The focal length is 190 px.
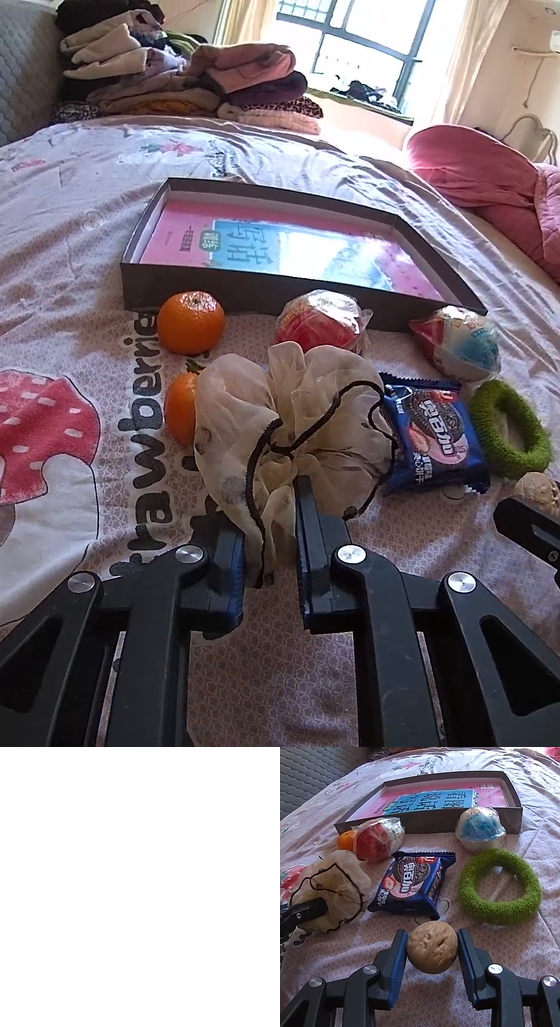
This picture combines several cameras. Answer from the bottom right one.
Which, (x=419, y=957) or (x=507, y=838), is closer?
(x=419, y=957)

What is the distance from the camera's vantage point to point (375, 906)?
0.536 ft

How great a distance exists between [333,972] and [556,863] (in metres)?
0.248

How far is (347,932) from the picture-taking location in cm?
16.9

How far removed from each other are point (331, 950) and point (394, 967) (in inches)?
4.27

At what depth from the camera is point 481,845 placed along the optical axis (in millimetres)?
165

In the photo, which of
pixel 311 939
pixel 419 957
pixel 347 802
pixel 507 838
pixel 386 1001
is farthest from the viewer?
pixel 347 802

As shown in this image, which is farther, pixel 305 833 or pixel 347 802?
pixel 347 802

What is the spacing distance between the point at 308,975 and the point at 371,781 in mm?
615

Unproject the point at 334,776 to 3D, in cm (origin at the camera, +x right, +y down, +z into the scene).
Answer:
(-54.0, -67.5, 89.7)

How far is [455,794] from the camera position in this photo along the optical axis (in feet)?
1.100

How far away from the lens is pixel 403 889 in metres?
0.158

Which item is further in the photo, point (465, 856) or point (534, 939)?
point (465, 856)

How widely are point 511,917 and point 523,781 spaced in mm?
408

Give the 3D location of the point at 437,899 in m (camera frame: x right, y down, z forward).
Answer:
(0.016, 0.012, 0.168)

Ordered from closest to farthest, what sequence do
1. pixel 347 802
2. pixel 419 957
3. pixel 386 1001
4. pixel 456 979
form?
pixel 386 1001 → pixel 419 957 → pixel 456 979 → pixel 347 802

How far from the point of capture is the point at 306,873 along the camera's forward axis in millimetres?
161

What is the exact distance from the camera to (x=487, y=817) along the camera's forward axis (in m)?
0.164

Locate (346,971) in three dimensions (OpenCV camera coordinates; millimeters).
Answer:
(-63, 71, 137)

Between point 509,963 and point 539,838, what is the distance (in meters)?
0.171

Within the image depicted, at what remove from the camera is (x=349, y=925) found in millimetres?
174

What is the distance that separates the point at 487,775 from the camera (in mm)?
349

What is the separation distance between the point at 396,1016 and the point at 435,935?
0.068m
